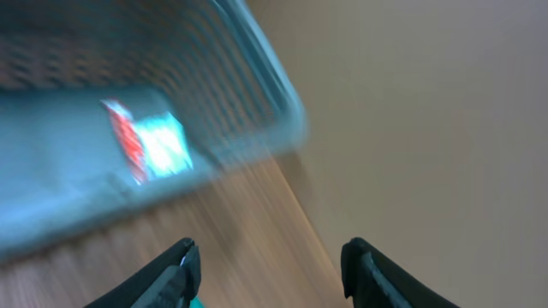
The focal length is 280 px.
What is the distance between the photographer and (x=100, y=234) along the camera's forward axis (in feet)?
1.377

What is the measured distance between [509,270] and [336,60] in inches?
18.22

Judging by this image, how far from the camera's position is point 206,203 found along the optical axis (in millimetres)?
554

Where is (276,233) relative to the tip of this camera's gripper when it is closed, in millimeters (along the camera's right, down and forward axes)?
(6, 144, 527)

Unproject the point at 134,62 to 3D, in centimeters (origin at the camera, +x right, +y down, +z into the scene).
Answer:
(-23.9, -15.9, 47.3)

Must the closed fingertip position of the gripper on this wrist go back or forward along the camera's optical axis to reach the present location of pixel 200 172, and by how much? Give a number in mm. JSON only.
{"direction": "forward", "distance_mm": 159}

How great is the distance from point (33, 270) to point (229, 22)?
0.433 metres

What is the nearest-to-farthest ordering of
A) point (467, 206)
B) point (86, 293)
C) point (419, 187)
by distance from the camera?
point (86, 293) < point (467, 206) < point (419, 187)

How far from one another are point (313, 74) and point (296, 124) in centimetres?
25.8

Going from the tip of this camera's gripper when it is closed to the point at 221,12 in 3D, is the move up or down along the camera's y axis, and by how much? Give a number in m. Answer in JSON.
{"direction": "up", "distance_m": 0.252}

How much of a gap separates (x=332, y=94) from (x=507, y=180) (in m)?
0.323

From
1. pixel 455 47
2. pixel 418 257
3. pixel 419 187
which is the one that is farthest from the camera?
pixel 418 257

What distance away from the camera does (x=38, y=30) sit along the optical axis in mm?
346

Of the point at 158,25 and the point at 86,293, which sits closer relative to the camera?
the point at 86,293

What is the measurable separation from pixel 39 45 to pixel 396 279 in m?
0.482

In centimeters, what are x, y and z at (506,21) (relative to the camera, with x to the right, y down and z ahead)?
(31.5, -18.1, 37.4)

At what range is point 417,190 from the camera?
50.6cm

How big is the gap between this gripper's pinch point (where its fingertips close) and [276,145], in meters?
0.233

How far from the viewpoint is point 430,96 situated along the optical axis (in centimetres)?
45.5

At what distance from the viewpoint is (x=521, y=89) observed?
0.381 meters

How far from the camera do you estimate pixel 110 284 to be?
0.399m

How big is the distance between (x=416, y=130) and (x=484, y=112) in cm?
9.9

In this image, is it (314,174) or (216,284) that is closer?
(216,284)

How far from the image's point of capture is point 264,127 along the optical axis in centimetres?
42.2

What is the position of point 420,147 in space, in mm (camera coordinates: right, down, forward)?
(255, -13, 483)

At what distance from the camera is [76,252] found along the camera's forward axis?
15.46 inches

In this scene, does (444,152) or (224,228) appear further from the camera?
(224,228)
